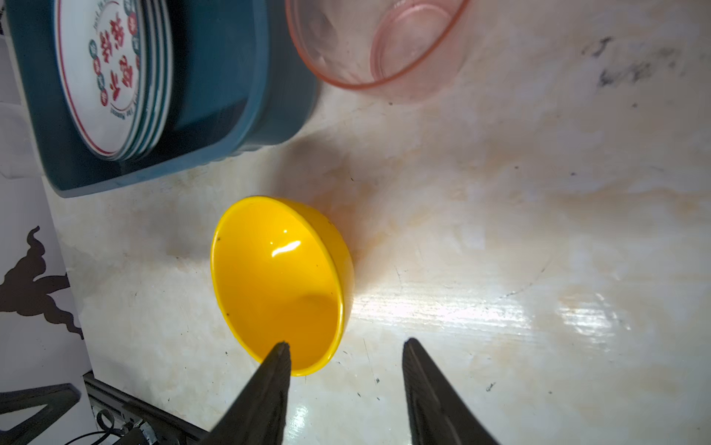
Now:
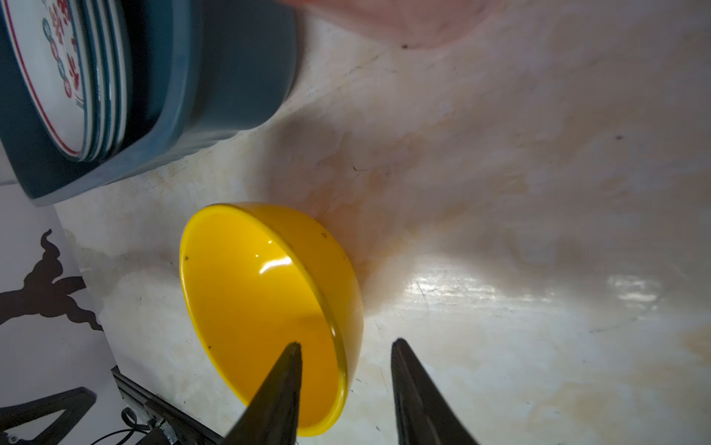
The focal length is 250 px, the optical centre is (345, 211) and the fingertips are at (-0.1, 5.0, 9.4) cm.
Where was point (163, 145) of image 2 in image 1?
[235, 144]
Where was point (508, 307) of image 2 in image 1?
[456, 280]
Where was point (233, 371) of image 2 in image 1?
[246, 335]
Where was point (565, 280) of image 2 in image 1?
[490, 259]
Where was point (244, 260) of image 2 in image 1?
[260, 246]
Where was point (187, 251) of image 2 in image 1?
[220, 233]
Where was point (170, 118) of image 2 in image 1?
[246, 122]
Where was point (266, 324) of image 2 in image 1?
[275, 299]
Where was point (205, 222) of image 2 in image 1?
[241, 209]
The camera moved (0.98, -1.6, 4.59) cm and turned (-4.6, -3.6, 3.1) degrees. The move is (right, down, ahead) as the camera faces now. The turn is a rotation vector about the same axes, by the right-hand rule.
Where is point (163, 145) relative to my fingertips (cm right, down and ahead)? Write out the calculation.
Match in image 1: (235, 144)
Lens distortion: small
Without the rotation = (235, 144) rotated by (4.6, 3.6, -3.1) degrees = (247, 130)
Shift in x = 247 − 163 = 84 px
Pixels from centre = 247 − 345 = -98 px
Depth = (focal length × move right − pixels from centre × move ahead) ÷ shift = (250 × 0.98 − (-98) × 4.59) ÷ 84 = (245 − (-449.82)) ÷ 84 = 694.82 ÷ 84 = 8.3 cm
Right of the camera = (x − centre x) × depth ÷ focal length = (163 − 345) × 8.3 ÷ 250 = -6.0 cm
Down from the camera = (y − centre y) × depth ÷ focal length = (145 − 211) × 8.3 ÷ 250 = -2.2 cm
From the fingertips = (right, down, depth) − fingertips = (-6.0, -2.2, 8.3) − (-0.1, 5.0, 9.4) = (-5.9, -7.2, -1.1) cm
Is that point where the fingertips would close? no
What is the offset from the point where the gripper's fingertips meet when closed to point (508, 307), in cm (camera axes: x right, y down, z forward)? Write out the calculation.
Match in image 1: (456, 280)
Lens distortion: small
Without the rotation = (456, 280) rotated by (4.6, 3.6, -3.1) degrees = (476, 254)
Shift in y = 254 − 307 = -53 px
Pixels from centre = 254 − 211 = 43 px
Depth = (focal length × move down − pixels from centre × move ahead) ÷ shift = (250 × (-1.6) − 43 × 4.59) ÷ (-53) = (-400 − 197.37) ÷ (-53) = -597.37 ÷ (-53) = 11.3 cm
Right of the camera ≈ 7.4 cm
Down from the camera ≈ 4.1 cm
From the fingertips = (right, down, depth) − fingertips = (7.4, 4.1, 11.3) − (-0.1, 5.0, 9.4) = (7.5, -0.9, 1.9) cm
Is that point where the fingertips would close? no
